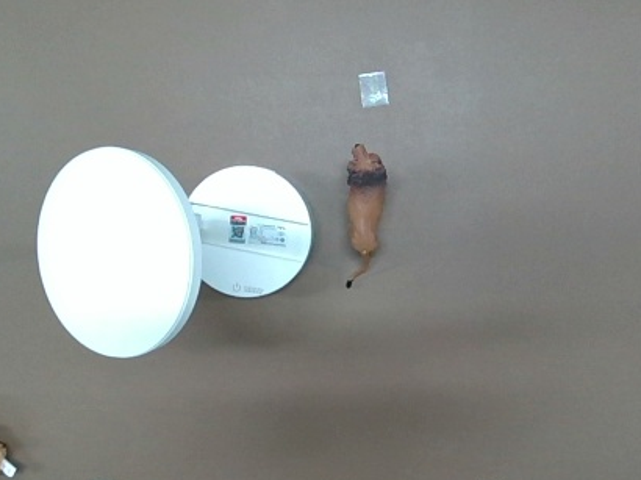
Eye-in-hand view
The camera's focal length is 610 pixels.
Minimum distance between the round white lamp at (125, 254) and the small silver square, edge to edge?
roughly 0.10 m

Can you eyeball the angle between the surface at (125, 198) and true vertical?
roughly 68°

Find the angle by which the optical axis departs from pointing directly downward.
roughly 6°

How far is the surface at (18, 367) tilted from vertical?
roughly 90°

